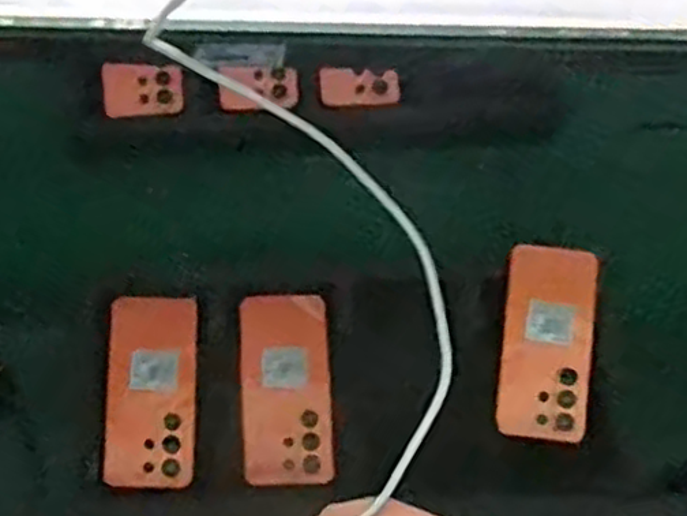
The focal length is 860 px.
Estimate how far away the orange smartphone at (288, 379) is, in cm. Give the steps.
Edge pixels: (279, 294), (290, 486)
True span parallel to the image plane ≈ 17.7 cm
Span in the image = √((290 - 279)² + (486 - 294)²) = 192 px
Distance from the camera = focal length × true span / span in the image = 860 × 17.7 / 192 = 79.3 cm
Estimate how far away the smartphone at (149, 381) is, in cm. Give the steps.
Edge pixels: (154, 296), (146, 489)
True span parallel to the image plane ≈ 17.8 cm
Span in the image = √((154 - 146)² + (489 - 296)²) = 193 px
Distance from the camera = focal length × true span / span in the image = 860 × 17.8 / 193 = 79.3 cm
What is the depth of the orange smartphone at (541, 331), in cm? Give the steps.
Edge pixels: (556, 247), (538, 440)
True span parallel to the image plane ≈ 17.9 cm
Span in the image = √((556 - 538)² + (440 - 247)²) = 194 px
Distance from the camera = focal length × true span / span in the image = 860 × 17.9 / 194 = 79.4 cm
